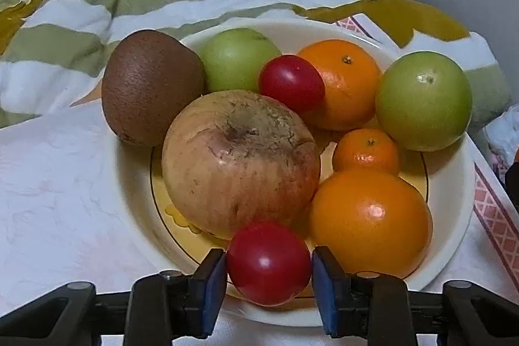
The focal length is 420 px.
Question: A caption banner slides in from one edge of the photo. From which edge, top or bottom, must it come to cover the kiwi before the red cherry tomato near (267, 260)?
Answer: Top

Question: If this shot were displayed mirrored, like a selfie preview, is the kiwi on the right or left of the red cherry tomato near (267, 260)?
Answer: Right

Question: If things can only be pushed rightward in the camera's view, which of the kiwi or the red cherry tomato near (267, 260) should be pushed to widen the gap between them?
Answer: The red cherry tomato

